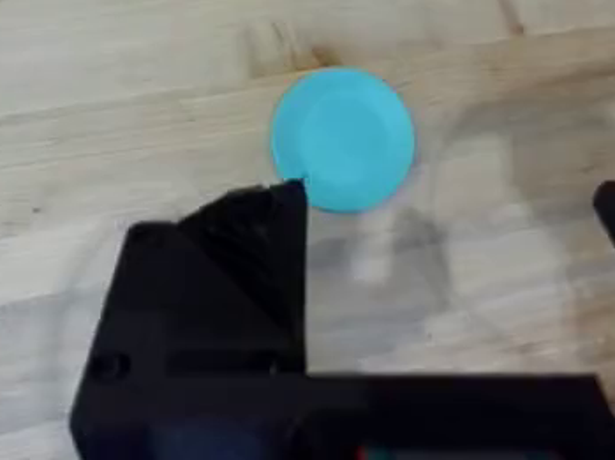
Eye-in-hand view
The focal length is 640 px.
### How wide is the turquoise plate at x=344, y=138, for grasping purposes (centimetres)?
Roughly 11.6 cm.

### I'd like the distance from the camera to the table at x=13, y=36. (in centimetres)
Roughly 49.8 cm.

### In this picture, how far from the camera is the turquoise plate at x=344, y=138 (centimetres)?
Roughly 51.2 cm.

